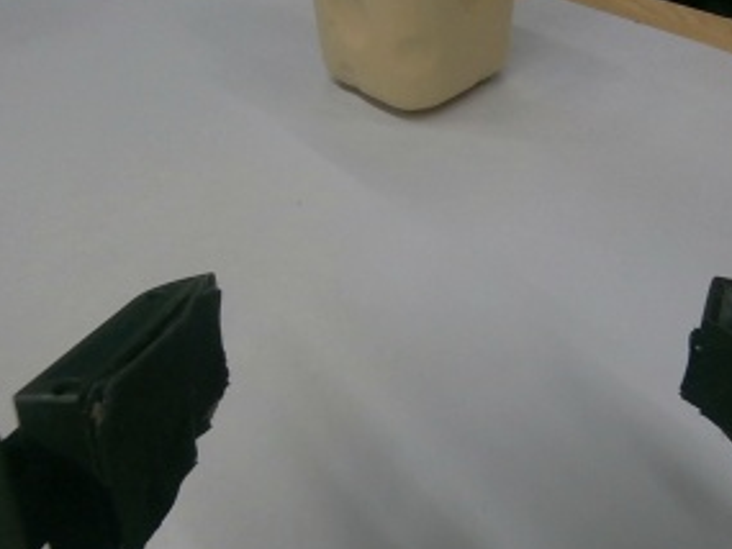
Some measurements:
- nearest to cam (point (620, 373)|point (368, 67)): Point (620, 373).
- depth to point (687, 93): 0.288 metres.
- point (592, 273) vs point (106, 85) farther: Point (106, 85).
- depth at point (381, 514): 0.153 metres.
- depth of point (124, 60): 0.362 metres.
